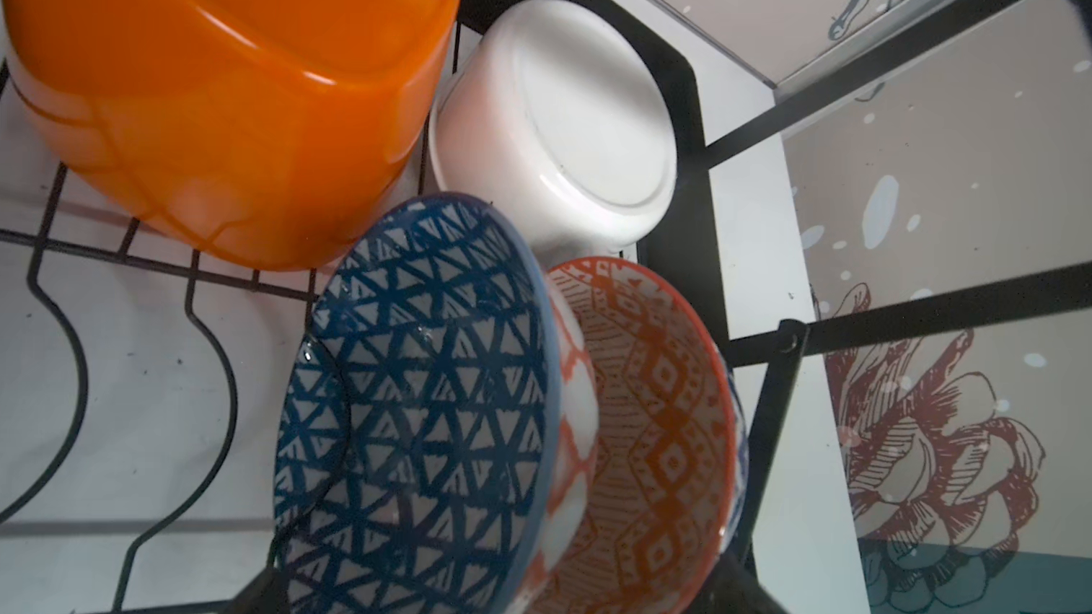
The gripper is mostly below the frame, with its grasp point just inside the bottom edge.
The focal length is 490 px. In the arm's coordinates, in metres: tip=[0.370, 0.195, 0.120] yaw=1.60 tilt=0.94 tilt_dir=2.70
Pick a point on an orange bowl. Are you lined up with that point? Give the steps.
Orange bowl: at (234, 69)
Spot straight below the gripper: (499, 601)
Error right in the picture ≈ -0.060 m
Error up in the picture ≈ 0.099 m
Picture right, in the arm's axes = (cos(yaw), sin(yaw)) = (cos(1.60), sin(1.60)) = (-0.029, 1.000)
Picture up, in the arm's axes = (-sin(yaw), cos(yaw)) = (-1.000, -0.029)
Move = error right × picture right + error up × picture up = -0.060 × (-0.029, 1.000) + 0.099 × (-1.000, -0.029) = (-0.097, -0.063) m
Target = tip + move = (0.370, 0.195) + (-0.097, -0.063) = (0.273, 0.132) m
Distance to move = √((-0.097)² + (-0.063)²) = 0.116 m
Lined up (within 0.02 m)? 0.116 ≥ 0.02, so no
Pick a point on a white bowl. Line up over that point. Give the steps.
White bowl: at (563, 130)
Spot straight below the gripper: (499, 601)
Error right in the picture ≈ 0.048 m
Error up in the picture ≈ 0.144 m
Picture right, in the arm's axes = (cos(yaw), sin(yaw)) = (cos(1.60), sin(1.60)) = (-0.029, 1.000)
Picture up, in the arm's axes = (-sin(yaw), cos(yaw)) = (-1.000, -0.029)
Move = error right × picture right + error up × picture up = 0.048 × (-0.029, 1.000) + 0.144 × (-1.000, -0.029) = (-0.145, 0.044) m
Target = tip + move = (0.370, 0.195) + (-0.145, 0.044) = (0.225, 0.239) m
Distance to move = √((-0.145)² + 0.044²) = 0.152 m
Lined up to begin with (within 0.02 m)? 0.152 ≥ 0.02, so no
